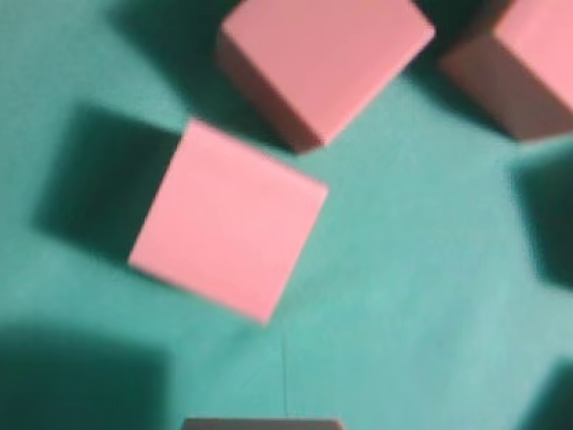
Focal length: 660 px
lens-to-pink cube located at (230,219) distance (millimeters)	128
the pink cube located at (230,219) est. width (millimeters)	30
